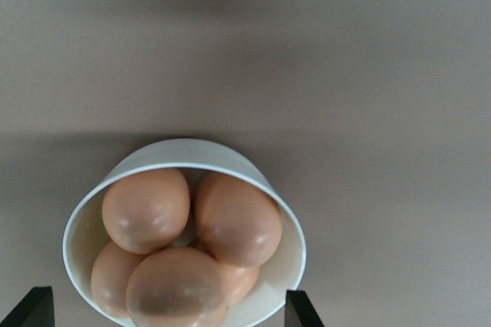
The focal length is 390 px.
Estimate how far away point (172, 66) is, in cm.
18.8
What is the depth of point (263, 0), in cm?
17.3
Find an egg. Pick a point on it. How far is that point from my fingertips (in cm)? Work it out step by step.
Where the fingertips would meet: pixel (172, 298), depth ≈ 16.4 cm
Egg: pixel (145, 206), depth ≈ 17.2 cm
Ahead = object depth - fingertip depth = 17.2 - 16.4 = 0.8 cm
Right of the fingertips ≈ -1.2 cm
Down from the fingertips ≈ -3.7 cm
Total distance = sqrt(ahead^2 + right^2 + down^2) = sqrt(0.8^2 + (-1.2)^2 + (-3.7)^2) = 4.0 cm
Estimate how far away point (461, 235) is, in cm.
24.1
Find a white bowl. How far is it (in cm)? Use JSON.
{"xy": [197, 157], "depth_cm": 17.4}
